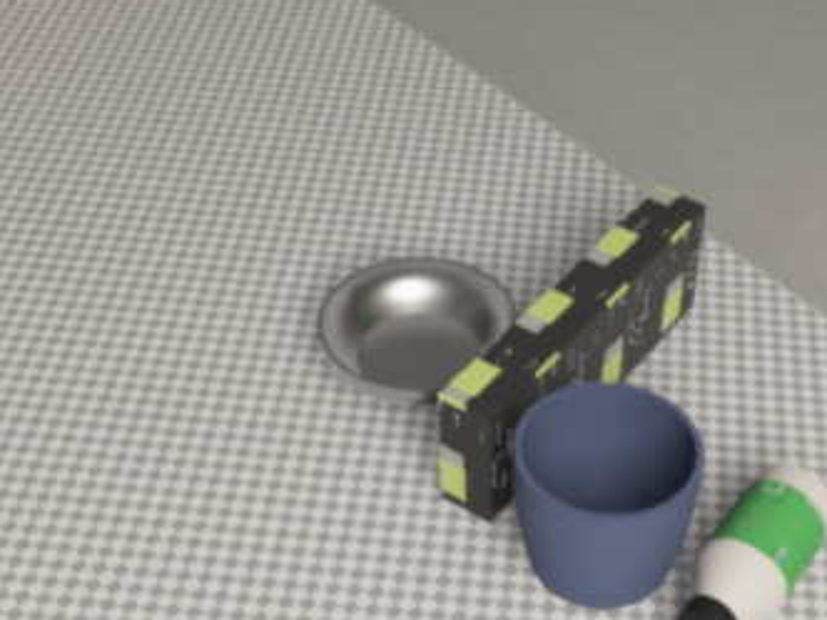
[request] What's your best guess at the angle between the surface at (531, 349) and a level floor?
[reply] about 0°
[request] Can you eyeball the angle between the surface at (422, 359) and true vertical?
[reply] about 90°
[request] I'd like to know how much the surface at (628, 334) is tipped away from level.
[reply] about 90°
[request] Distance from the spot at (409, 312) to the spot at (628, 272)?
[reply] about 16.9 cm
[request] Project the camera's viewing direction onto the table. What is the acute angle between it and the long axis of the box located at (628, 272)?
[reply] about 39°
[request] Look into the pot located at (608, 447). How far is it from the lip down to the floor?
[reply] about 8.3 cm
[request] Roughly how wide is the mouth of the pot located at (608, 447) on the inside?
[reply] about 9.3 cm
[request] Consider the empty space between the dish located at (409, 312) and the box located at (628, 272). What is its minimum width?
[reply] about 2.0 cm
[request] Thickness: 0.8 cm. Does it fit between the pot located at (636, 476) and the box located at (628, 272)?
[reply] yes
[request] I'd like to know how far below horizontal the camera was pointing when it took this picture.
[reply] about 41°
